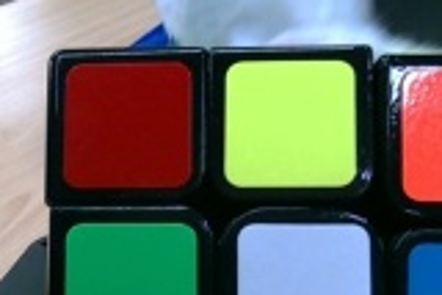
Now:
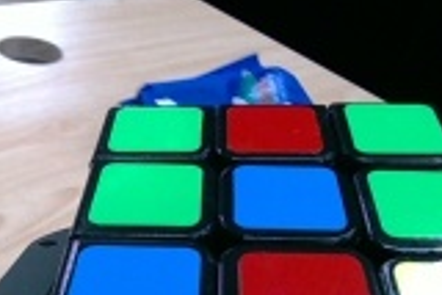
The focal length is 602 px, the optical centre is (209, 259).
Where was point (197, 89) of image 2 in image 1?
hidden
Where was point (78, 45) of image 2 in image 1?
[13, 51]
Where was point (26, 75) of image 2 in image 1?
out of view
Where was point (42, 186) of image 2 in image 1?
out of view
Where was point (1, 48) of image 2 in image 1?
out of view
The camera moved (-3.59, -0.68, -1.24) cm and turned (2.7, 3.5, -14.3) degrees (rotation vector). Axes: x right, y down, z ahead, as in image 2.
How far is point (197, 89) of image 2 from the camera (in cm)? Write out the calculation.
In image 1: hidden, so can't triangulate
Depth by eye: about 36.9 cm
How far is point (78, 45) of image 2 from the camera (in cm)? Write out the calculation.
In image 1: (13, 51)
Lens distortion: small
Without the rotation = (13, 51) rotated by (-2.7, -3.5, 14.3) degrees = (30, 32)
Disparity in x = 30 - 78 = -48 px
Pixels from centre = 30 - 209 = -179 px
Depth = (focal length * move right - pixels from centre * move ahead) / disparity = (602 * (-3.59) - (-179) * (-1.24)) / (-48) = (-2161.18 - 221.96) / (-48) = -2383.14 / (-48) = 49.6 cm
